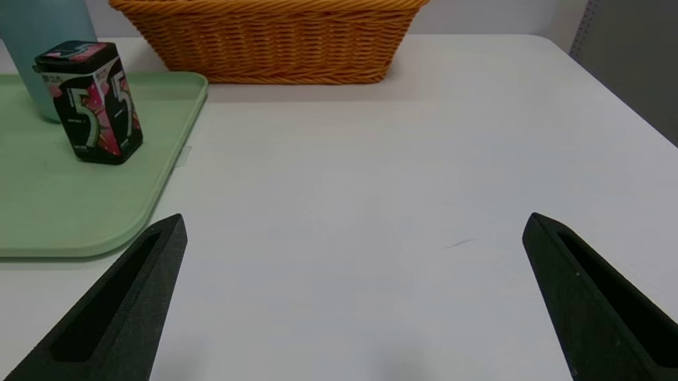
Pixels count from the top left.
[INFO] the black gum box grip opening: 5.3 centimeters.
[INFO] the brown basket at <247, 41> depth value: 41.1 centimeters.
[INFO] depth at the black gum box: 28.7 centimeters.
